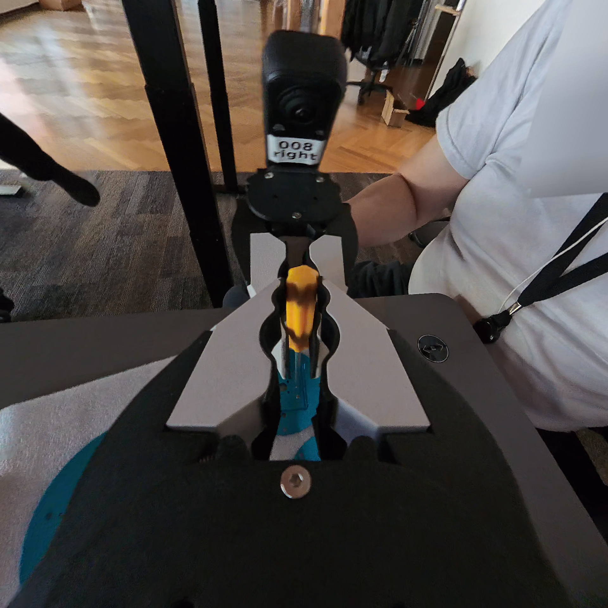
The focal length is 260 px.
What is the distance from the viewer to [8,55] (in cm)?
275.2

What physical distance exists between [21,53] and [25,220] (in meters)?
3.246

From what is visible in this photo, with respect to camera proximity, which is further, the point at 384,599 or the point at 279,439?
the point at 279,439

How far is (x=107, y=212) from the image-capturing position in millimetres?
1425

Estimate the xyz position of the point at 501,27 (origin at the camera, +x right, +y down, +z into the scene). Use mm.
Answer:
(1721, -2405, 2220)

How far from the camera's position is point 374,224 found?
1.247ft

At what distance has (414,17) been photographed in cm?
248.5

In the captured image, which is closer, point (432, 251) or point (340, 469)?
point (340, 469)

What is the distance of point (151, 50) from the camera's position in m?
0.382

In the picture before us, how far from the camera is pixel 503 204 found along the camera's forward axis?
11.42 inches

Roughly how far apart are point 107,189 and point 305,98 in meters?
1.935

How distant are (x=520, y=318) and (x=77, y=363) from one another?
0.464 meters

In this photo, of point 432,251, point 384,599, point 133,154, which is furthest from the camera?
point 133,154

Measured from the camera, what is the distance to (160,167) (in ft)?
5.728

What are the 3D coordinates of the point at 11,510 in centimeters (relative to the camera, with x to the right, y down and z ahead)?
(-20.0, 14.2, 17.5)

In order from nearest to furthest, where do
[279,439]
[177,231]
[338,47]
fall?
[338,47] < [279,439] < [177,231]

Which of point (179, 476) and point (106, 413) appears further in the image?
point (106, 413)

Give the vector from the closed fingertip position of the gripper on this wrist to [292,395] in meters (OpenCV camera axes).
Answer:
(-0.010, 0.098, 0.082)

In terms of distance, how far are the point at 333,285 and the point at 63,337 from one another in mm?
289

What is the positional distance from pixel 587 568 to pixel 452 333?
197 millimetres

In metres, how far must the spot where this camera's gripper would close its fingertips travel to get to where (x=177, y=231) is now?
1.470

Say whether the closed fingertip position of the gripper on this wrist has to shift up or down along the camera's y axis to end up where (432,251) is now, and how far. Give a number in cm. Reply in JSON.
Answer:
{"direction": "up", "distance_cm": 6.9}

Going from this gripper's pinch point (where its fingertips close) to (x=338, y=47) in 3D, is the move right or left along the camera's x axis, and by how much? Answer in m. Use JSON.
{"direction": "right", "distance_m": 0.018}

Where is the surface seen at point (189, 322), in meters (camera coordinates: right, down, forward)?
(-0.124, 0.020, 0.277)

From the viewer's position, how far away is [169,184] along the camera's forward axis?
164.4 centimetres

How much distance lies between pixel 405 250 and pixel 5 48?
192.61 inches

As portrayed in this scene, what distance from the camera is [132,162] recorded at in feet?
5.752
